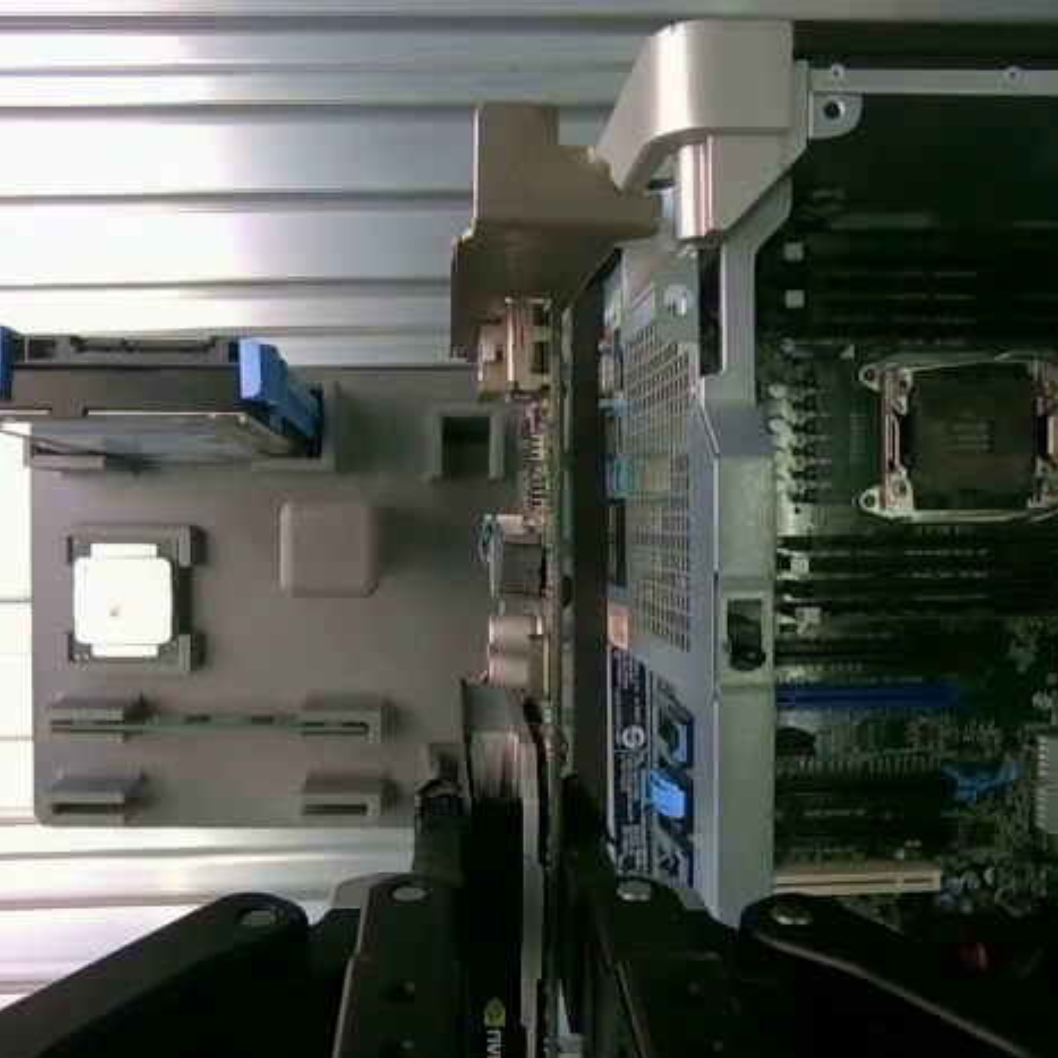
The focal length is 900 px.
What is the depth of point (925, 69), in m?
0.243
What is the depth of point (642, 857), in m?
0.397
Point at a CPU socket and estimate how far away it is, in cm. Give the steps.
Position in the image: (970, 420)
Edge pixels: (965, 356), (965, 519)
Span in pixels = 519 - 356 = 163 px
True span ≈ 7.3 cm
Distance = focal length · true span / span in pixels = 900 · 7.3 / 163 = 40.3 cm
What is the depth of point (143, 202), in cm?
40.5
